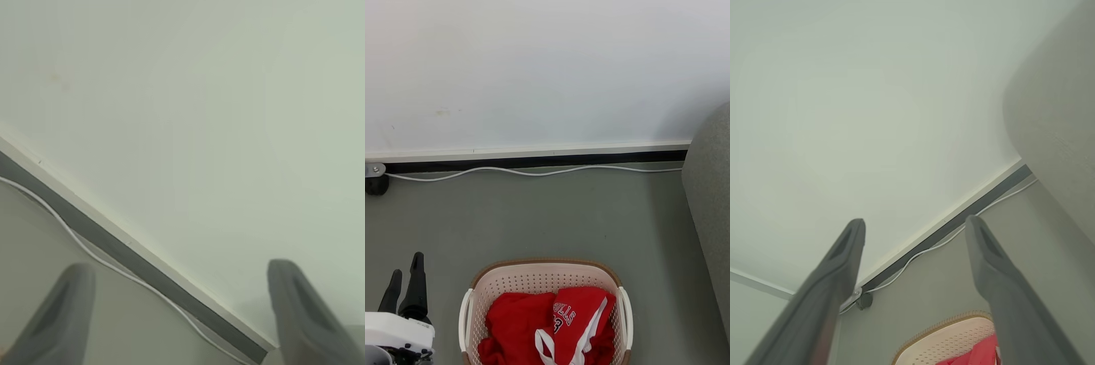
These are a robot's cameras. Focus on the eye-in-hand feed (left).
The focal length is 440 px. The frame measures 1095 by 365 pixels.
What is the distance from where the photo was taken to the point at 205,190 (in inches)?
28.81

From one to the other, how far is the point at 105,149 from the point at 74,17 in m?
0.199

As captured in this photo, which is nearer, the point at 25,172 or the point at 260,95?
the point at 260,95

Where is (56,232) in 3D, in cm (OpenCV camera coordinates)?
(-22.2, 8.8, 76.7)

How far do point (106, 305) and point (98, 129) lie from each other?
0.299m

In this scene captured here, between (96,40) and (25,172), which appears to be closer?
(96,40)

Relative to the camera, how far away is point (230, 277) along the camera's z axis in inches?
32.71

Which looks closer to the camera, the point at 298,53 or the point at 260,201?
the point at 298,53

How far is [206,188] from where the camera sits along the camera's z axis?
2.395ft

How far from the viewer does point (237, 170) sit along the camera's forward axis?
70.5cm

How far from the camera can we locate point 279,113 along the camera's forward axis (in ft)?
2.111

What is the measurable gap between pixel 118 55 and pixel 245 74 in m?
0.179

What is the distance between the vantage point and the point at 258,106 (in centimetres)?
64.4

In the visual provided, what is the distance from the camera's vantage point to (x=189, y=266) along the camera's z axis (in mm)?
833

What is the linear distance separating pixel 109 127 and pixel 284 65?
27.5 centimetres

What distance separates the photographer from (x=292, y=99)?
0.631m

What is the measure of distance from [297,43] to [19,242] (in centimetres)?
50.7

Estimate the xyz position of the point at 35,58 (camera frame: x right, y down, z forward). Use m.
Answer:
(-0.210, -0.178, 0.652)

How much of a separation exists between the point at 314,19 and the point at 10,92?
0.448 meters

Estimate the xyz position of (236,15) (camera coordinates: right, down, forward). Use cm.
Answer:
(7.0, -21.3, 58.5)

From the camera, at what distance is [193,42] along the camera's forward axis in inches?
23.96

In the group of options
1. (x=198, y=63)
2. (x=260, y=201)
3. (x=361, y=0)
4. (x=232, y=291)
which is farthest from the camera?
(x=232, y=291)

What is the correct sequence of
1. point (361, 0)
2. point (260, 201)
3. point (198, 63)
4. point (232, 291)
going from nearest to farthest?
point (361, 0) → point (198, 63) → point (260, 201) → point (232, 291)
